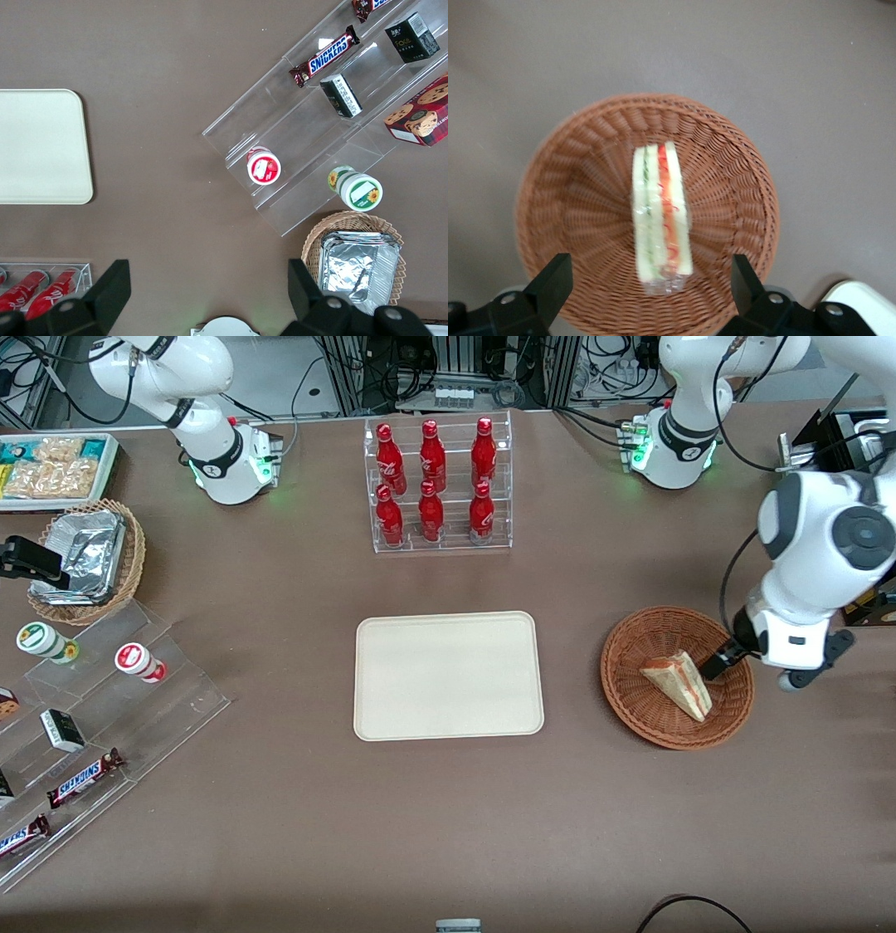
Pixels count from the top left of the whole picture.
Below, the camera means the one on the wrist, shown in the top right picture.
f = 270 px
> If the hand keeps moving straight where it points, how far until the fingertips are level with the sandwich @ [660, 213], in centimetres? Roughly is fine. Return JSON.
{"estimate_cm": 9}
